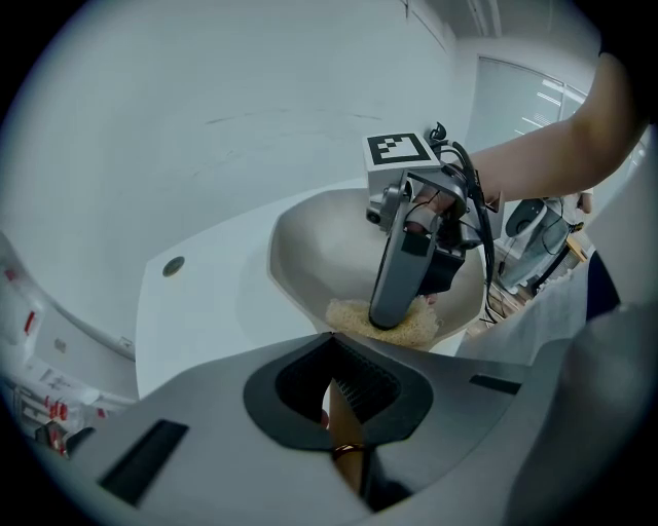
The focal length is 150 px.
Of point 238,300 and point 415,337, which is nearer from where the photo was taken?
point 415,337

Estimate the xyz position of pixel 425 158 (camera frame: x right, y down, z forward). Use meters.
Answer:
(0.082, -0.087, 0.106)

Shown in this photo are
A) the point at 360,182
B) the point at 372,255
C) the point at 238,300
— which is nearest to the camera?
the point at 238,300

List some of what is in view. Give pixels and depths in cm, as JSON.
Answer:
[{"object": "pan", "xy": [309, 237], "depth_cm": 29.2}, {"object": "sponge", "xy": [355, 320], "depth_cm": 12.5}]

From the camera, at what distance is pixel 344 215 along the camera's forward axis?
0.325m

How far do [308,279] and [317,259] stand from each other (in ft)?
0.186

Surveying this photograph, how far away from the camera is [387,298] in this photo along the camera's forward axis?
11.2 centimetres

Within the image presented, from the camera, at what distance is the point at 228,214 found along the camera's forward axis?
0.590m

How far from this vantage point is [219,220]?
1.885ft

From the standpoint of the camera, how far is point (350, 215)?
1.071 feet

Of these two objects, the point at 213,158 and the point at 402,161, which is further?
the point at 213,158

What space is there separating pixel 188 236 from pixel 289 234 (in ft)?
1.913

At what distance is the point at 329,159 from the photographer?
2.513ft

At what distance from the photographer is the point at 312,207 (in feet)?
0.935

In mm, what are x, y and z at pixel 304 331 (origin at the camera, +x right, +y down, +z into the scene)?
(-35, 103, 213)

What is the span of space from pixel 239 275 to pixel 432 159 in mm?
342

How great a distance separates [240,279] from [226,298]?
0.145ft

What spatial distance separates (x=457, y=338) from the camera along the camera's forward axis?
0.191 m
